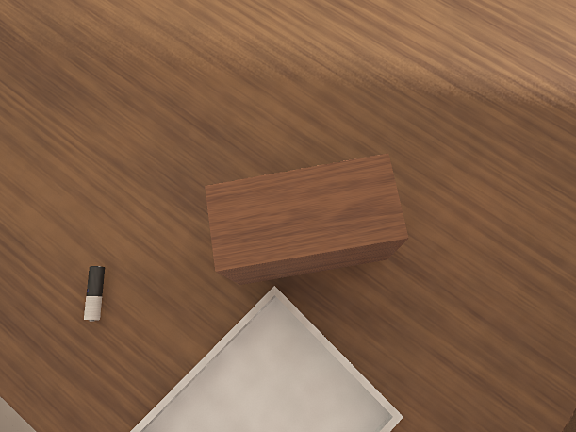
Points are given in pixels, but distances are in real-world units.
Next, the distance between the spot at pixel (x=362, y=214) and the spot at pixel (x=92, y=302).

26.9 cm.

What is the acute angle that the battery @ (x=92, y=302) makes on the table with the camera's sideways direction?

90 deg.

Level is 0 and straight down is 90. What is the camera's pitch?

76 deg.

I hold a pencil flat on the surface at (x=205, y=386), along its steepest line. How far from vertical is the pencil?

90 deg.

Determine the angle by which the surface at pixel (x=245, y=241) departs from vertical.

90 deg.

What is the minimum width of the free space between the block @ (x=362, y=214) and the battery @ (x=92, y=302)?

12.7 cm.

